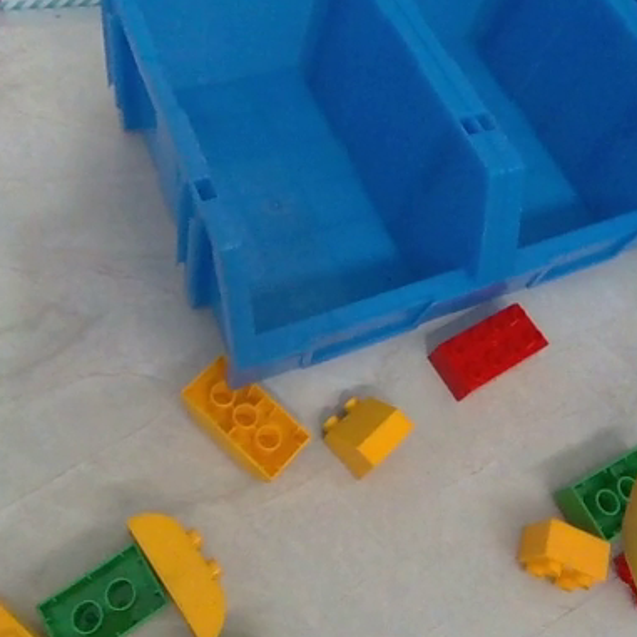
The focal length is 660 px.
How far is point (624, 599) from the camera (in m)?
0.34
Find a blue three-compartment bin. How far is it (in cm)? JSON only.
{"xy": [415, 116], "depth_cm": 36.8}
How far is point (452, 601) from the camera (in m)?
0.33
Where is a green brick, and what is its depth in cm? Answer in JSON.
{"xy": [592, 504], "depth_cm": 34.4}
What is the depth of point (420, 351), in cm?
39.3
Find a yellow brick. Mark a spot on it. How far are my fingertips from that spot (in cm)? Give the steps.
Where the fingertips would meet: at (293, 513), depth ≈ 9.3 cm
Yellow brick: at (562, 554), depth ≈ 31.8 cm
Forward = object depth − fingertip depth = 31.8 − 9.3 = 22.5 cm
Right of the fingertips ≈ 13.3 cm
Down from the fingertips ≈ 10.6 cm
Total distance = √(forward² + right² + down²) = √(22.5² + 13.3² + 10.6²) = 28.2 cm
